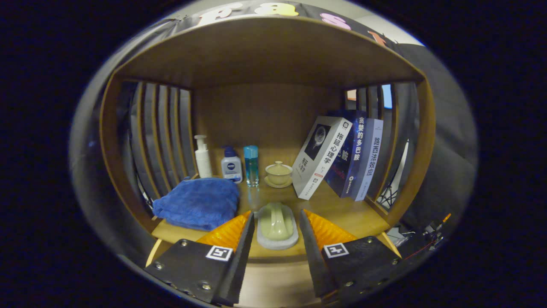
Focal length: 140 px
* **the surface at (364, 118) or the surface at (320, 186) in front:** the surface at (364, 118)
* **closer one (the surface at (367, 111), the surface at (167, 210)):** the surface at (167, 210)
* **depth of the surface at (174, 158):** 12 inches
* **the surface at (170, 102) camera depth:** 10 inches
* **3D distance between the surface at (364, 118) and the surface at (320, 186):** 10 inches
